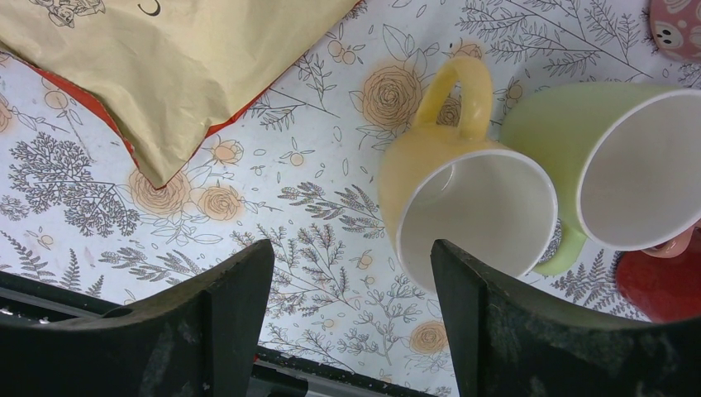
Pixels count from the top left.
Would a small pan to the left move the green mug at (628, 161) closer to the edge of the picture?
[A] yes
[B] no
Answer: [A]
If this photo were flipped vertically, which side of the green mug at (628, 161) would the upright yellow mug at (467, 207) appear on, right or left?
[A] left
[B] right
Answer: [A]
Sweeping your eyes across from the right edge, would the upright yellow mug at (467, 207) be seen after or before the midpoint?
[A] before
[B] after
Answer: [A]
